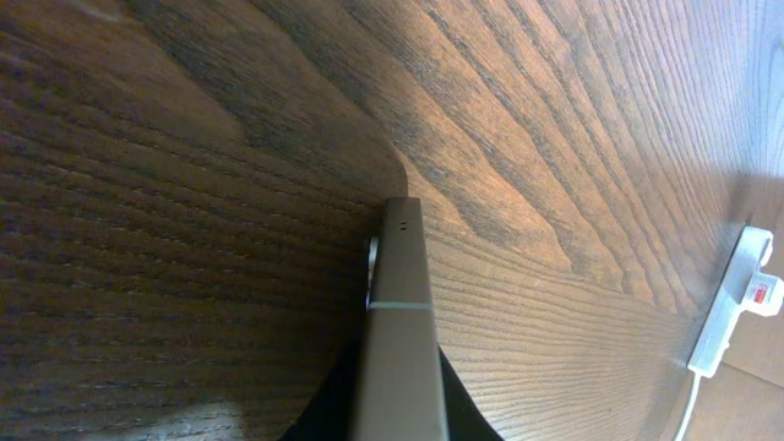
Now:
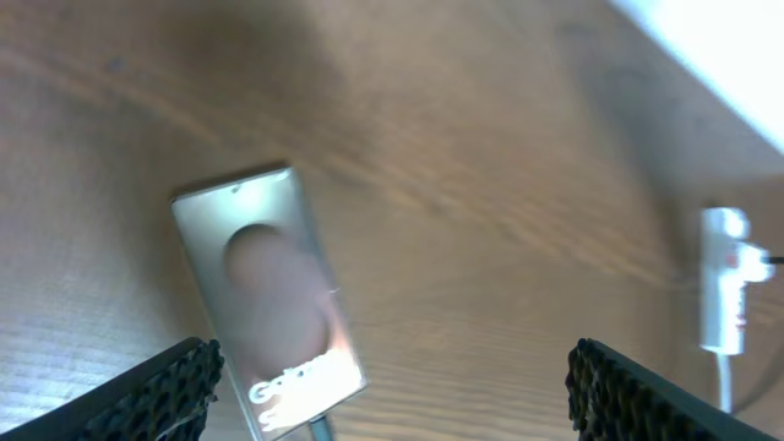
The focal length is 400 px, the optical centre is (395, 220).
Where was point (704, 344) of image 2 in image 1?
[690, 364]
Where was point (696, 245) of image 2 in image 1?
[725, 266]
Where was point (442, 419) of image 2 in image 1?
out of view
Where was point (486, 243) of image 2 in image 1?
[607, 301]
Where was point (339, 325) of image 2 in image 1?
out of view
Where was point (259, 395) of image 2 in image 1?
out of view
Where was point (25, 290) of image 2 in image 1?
out of view
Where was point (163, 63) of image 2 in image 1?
out of view
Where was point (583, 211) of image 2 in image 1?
[687, 241]
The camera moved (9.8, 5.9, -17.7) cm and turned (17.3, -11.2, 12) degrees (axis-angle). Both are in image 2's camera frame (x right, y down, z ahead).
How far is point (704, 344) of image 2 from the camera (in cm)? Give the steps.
Match in image 1: (690, 364)
Lens distortion: small
With the camera's turn undone = (690, 364) rotated by (-17.3, 11.2, -12) degrees = (956, 468)
Shift in x = 956 - 704 = 252 px
Pixels from centre = 956 - 395 = 561 px
Depth = (focal length · move right - pixels from centre · move ahead) / shift = (400 · 9.8 - 561 · (-17.7)) / 252 = (3920 - (-9929.7)) / 252 = 13849.7 / 252 = 55.0 cm
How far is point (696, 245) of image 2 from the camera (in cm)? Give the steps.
Match in image 1: (725, 266)
Lens distortion: small
With the camera's turn undone = (725, 266) rotated by (-17.3, 11.2, -12) degrees = (932, 318)
Shift in x = 932 - 696 = 236 px
Pixels from centre = 932 - 395 = 537 px
Depth = (focal length · move right - pixels from centre · move ahead) / shift = (400 · 9.8 - 537 · (-17.7)) / 236 = (3920 - (-9504.9)) / 236 = 13424.9 / 236 = 56.9 cm
